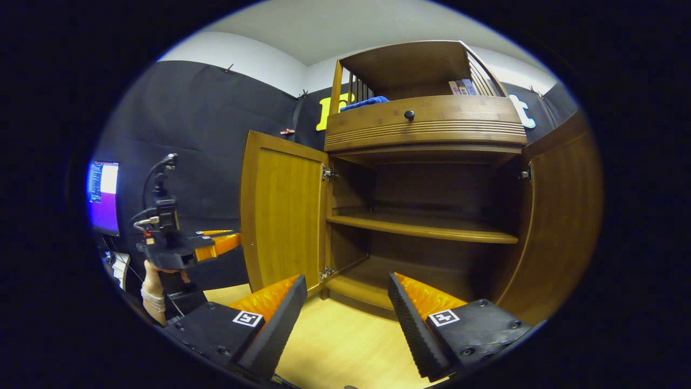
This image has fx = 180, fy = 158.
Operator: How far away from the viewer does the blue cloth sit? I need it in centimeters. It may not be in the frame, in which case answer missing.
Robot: 49.3
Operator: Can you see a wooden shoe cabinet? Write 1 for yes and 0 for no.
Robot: 1
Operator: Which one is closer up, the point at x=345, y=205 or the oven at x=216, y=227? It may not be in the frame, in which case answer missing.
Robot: missing
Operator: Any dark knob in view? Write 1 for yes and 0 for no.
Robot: 1
